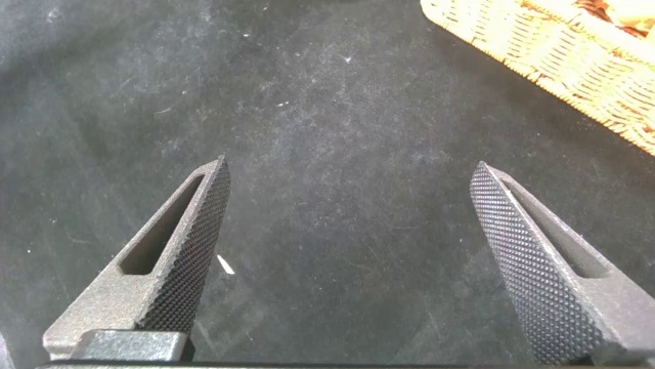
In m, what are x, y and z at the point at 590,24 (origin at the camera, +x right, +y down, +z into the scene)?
(0.158, -0.098, 0.196)

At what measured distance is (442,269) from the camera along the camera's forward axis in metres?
0.23

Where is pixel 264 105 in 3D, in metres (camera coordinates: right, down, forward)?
(-0.056, -0.076, 0.306)

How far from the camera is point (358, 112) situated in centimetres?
28.3

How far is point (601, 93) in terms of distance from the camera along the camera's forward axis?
8.73 inches

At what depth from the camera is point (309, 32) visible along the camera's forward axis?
32.4 cm

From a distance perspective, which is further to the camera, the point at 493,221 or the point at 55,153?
the point at 55,153

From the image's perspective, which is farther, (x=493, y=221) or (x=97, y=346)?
(x=493, y=221)

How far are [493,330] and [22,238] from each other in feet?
1.36

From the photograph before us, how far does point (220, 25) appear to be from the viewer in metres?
0.35

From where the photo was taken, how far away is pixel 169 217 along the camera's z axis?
100 mm

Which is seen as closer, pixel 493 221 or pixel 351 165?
pixel 493 221

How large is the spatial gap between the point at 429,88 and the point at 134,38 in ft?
1.08

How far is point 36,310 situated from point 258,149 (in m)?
0.24

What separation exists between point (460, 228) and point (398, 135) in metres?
0.09

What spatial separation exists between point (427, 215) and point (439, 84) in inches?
4.43

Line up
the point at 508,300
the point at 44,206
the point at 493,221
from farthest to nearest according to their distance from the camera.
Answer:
the point at 44,206 > the point at 508,300 > the point at 493,221

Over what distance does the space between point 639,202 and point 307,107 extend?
9.86 inches

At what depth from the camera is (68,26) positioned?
1.319 feet

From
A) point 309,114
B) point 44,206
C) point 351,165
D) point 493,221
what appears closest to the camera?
point 493,221

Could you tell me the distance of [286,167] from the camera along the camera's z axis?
0.919ft

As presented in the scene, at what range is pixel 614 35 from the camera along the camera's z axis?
0.19 m

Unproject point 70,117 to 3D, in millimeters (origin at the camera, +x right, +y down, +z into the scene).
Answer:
(-273, -76, 351)
